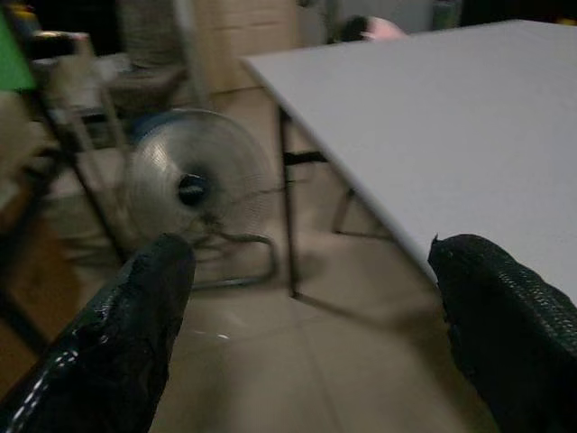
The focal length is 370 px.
Let me know the depth of pixel (162, 221). Answer in cm.
104.1 cm.
Tell me if pixel (139, 185) is beyond 200 cm from the camera. Reply YES or NO.
NO.
I need to know: is pixel (156, 368) over 20 cm from the camera? Reply YES or NO.
NO.
Which object has the greater depth, pixel (425, 192) or pixel (51, 163)?
Pixel (51, 163).
Nearer to camera: pixel (141, 359), or pixel (215, 375)?
Pixel (141, 359).
